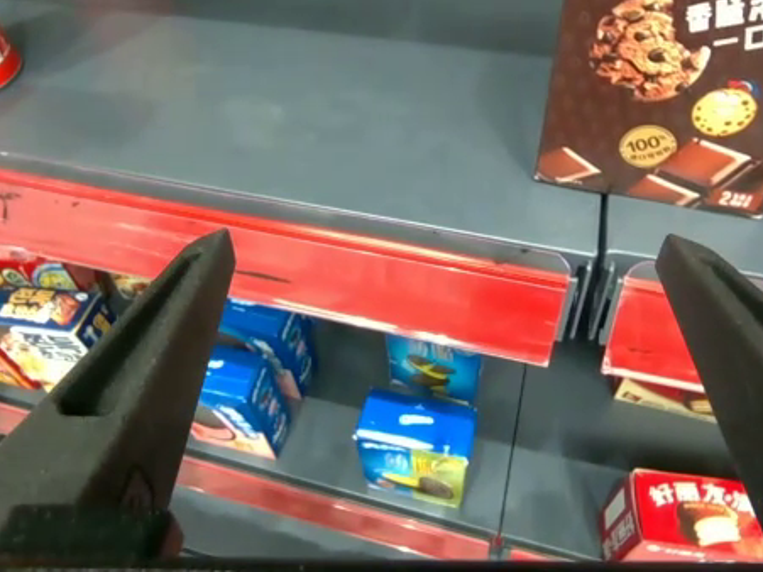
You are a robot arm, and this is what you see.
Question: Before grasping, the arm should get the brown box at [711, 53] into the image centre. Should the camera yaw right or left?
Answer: right

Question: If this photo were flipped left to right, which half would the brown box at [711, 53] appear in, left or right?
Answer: left

